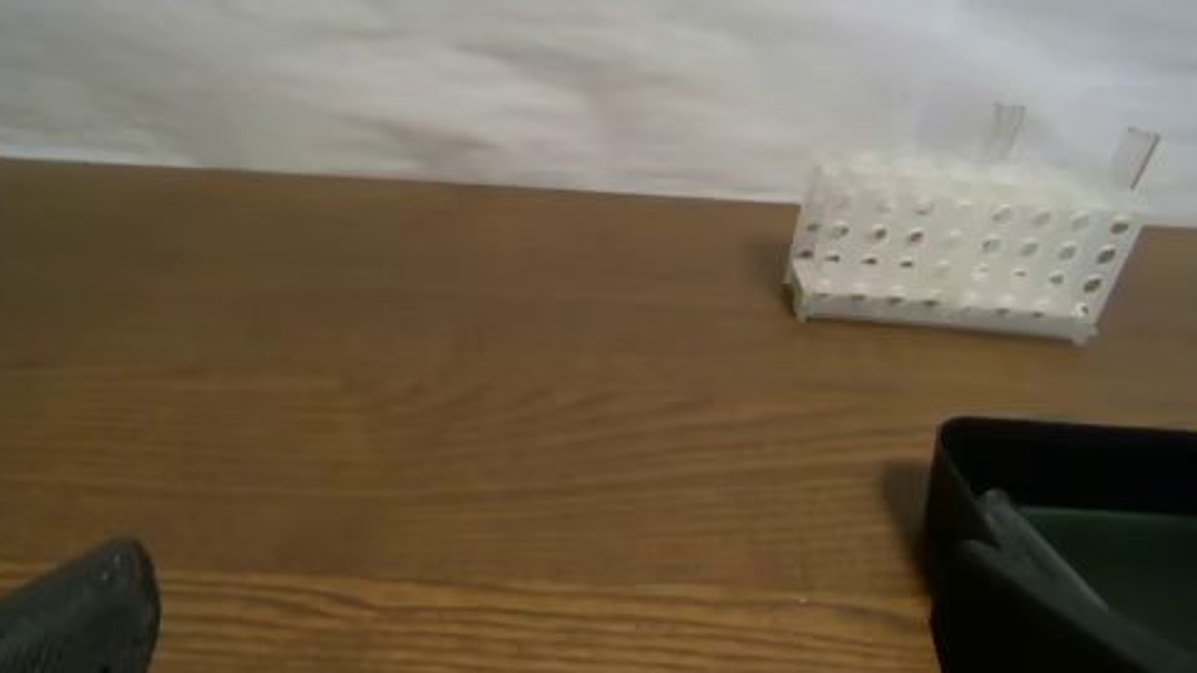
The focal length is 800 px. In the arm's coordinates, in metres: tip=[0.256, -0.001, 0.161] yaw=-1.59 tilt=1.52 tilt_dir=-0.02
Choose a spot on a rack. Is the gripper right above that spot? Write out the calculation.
Rack: pixel (969, 250)
Going straight down, the gripper lands: below the image
Offset right in the image ≈ 0.242 m
Offset up in the image ≈ 0.353 m
Image right, in the arm's axes = (cos(yaw), sin(yaw)) = (cos(-1.59), sin(-1.59)) = (-0.019, -1.000)
Image up, in the arm's axes = (-sin(yaw), cos(yaw)) = (1.000, -0.019)
Move = offset right × image right + offset up × image up = 0.242 × (-0.019, -1.000) + 0.353 × (1.000, -0.019) = (0.348, -0.249) m
Goal = tip + move = (0.256, -0.001) + (0.348, -0.249) = (0.604, -0.250) m
Length of the move = √(0.348² + (-0.249)²) = 0.428 m
Lined up (within 0.02 m)? 0.428 ≥ 0.02, so no
